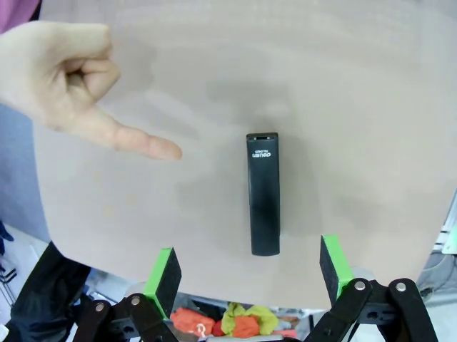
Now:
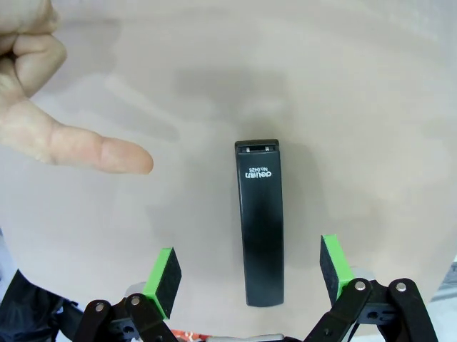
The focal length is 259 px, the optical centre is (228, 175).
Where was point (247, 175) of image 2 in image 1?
[253, 155]
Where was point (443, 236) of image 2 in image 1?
[424, 220]
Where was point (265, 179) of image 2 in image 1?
[266, 158]
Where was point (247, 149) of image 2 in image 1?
[254, 138]
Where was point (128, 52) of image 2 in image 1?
[167, 66]
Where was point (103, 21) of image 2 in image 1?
[148, 41]
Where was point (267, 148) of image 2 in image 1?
[268, 137]
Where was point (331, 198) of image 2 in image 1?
[321, 179]
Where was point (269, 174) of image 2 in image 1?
[269, 154]
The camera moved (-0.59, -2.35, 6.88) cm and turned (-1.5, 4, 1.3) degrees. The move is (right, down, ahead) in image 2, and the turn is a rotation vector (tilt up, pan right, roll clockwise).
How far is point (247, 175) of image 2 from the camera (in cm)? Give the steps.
In image 1: (253, 155)
Lens distortion: small
Without the rotation = (253, 155) rotated by (1.5, -4, -1.3) degrees = (234, 148)
Shift in y = 148 - 175 = -27 px
Pixels from centre = 148 - 175 = -27 px
Depth = (focal length · move down - pixels from centre · move ahead) / shift = (259 · (-2.35) - (-27) · 6.88) / (-27) = (-608.65 - (-185.76)) / (-27) = -422.89 / (-27) = 15.7 cm
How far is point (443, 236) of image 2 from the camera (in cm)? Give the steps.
In image 1: (424, 220)
Lens distortion: too large to triangulate
Estimated depth ≈ 21.0 cm
